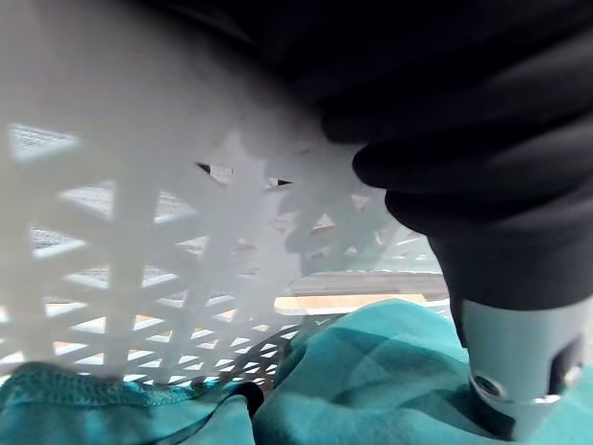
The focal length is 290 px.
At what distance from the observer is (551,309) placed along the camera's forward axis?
5.2cm

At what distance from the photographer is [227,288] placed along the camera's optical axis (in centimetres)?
9.0

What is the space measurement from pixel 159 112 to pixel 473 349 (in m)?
0.080

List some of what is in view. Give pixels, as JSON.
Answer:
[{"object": "teal garment", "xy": [375, 376]}]

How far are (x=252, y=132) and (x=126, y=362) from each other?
0.329 feet

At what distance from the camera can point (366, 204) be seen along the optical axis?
0.084m

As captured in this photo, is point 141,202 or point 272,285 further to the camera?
point 272,285

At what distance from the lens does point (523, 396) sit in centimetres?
5.8

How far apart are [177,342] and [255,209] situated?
60 mm

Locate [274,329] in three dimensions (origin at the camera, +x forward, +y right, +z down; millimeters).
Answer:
(115, -9, 42)

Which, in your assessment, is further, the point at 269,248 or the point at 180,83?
the point at 269,248

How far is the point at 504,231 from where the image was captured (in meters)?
0.047

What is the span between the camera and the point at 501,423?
0.062 m

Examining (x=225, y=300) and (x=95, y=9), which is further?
(x=225, y=300)

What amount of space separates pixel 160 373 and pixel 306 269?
6.6 centimetres

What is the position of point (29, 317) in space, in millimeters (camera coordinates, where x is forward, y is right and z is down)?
(74, -67, 24)

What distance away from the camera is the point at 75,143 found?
4.4cm

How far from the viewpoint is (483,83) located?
40 mm
